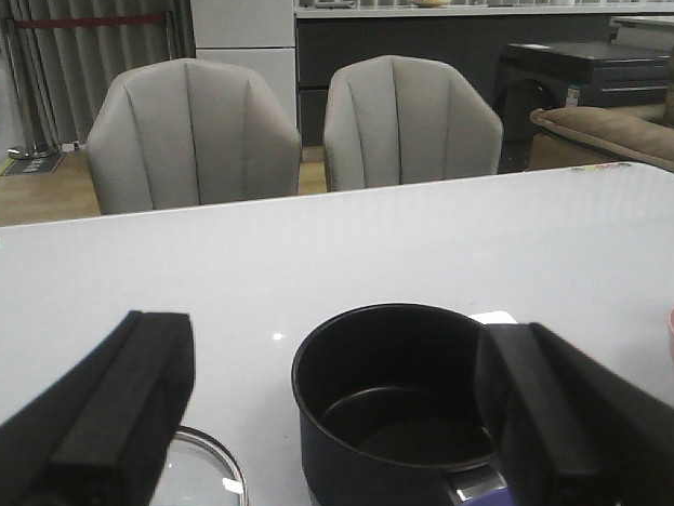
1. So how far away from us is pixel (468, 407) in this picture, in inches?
~17.6 in
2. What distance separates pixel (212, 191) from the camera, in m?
~1.341 m
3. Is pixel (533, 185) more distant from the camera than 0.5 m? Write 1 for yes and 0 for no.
1
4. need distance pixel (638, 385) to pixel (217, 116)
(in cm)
~108.7 cm
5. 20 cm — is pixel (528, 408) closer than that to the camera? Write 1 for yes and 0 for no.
1
